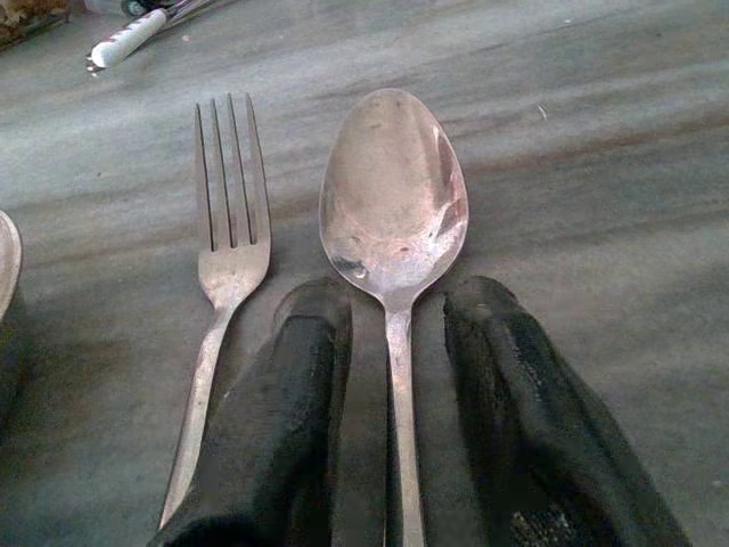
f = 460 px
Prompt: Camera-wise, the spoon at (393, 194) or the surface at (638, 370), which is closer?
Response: That's the surface at (638, 370).

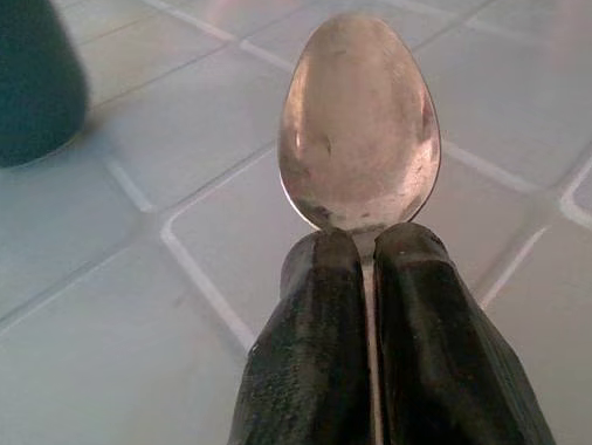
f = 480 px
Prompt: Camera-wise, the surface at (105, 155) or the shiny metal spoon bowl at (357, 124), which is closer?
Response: That's the shiny metal spoon bowl at (357, 124).

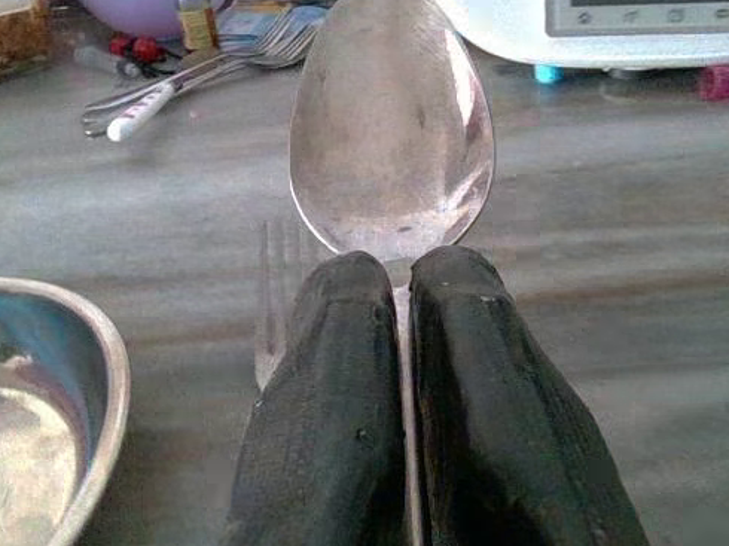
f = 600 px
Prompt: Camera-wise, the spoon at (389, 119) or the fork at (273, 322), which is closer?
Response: That's the spoon.

